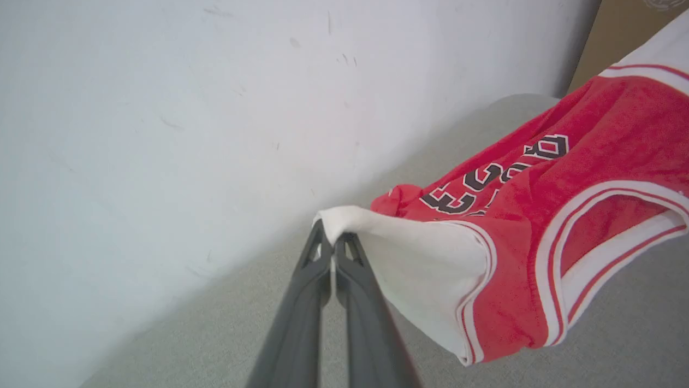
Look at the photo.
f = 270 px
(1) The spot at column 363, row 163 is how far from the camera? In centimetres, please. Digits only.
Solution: 57.2
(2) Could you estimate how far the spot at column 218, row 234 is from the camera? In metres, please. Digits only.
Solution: 0.473
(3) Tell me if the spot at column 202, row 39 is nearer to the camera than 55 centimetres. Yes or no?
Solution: yes
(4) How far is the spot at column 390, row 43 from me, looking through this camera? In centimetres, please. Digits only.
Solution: 45.6
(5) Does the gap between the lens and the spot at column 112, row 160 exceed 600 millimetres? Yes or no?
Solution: no
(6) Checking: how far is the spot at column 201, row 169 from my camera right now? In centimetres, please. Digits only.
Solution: 39.6
